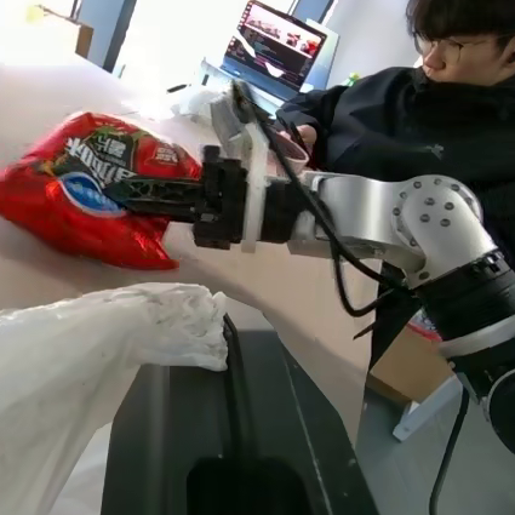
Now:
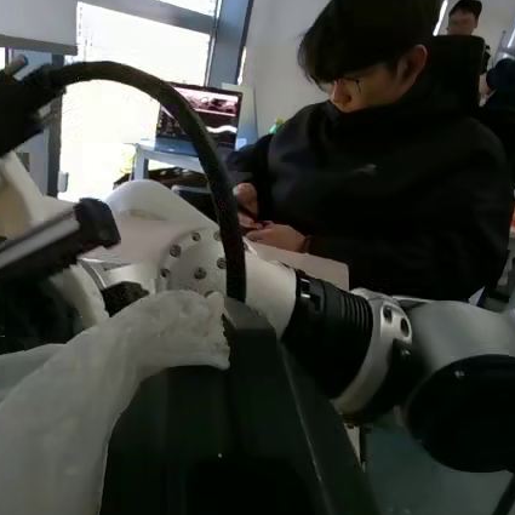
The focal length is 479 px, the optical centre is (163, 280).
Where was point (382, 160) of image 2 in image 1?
[454, 144]
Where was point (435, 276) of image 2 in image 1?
hidden
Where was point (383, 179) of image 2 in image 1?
[446, 163]
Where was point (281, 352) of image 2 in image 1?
on the gripper
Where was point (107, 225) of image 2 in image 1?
moved
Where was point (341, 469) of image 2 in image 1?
on the gripper
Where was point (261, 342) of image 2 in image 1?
on the gripper
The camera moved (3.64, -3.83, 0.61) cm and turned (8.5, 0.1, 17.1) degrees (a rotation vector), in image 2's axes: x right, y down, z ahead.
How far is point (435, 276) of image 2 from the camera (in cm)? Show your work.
Match in image 1: hidden, so can't triangulate
Estimated depth ~ 84.1 cm
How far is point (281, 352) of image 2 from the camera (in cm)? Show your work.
Match in image 1: it moves with the camera, so can't triangulate
Estimated depth ~ 7.2 cm
